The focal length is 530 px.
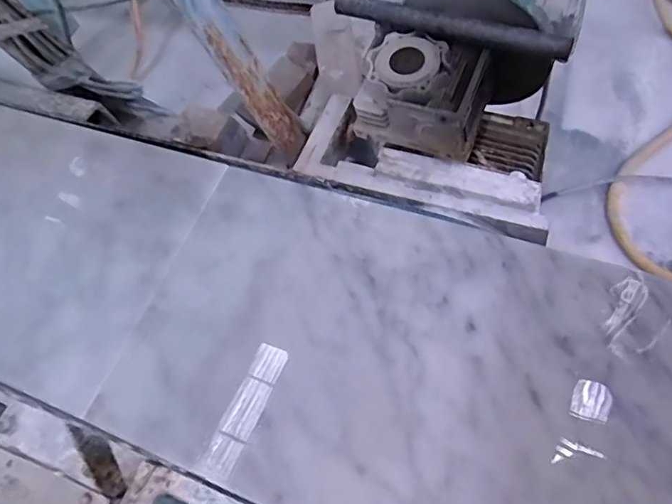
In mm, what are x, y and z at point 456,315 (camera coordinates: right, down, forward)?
(117, 60, 501)

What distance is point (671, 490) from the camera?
0.393 m

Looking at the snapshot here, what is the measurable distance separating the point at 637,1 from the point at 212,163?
154.7 centimetres

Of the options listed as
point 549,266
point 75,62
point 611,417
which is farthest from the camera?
point 75,62

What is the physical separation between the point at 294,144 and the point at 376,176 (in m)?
0.148

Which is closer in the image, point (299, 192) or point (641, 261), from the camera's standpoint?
point (299, 192)

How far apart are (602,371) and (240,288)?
371 millimetres

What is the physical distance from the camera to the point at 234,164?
2.175 feet

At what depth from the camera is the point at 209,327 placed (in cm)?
58.8

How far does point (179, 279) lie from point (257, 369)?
0.142 metres

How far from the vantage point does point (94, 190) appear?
69.8 centimetres

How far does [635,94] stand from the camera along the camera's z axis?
138.1 cm

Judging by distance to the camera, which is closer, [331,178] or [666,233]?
[331,178]

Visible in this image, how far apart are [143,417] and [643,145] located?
1.386 m

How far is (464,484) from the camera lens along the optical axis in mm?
452

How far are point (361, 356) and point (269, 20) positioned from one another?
132.8 centimetres

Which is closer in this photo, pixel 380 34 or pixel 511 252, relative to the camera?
pixel 511 252

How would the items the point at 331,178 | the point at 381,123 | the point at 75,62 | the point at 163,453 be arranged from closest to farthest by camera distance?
the point at 163,453
the point at 381,123
the point at 331,178
the point at 75,62

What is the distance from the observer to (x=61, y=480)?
0.959m

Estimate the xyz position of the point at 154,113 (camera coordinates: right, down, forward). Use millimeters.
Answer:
(-300, -238, 933)

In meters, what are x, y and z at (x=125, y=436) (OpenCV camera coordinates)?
(-0.194, 0.173, 0.556)

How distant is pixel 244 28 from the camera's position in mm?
1623

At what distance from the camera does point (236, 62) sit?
579mm
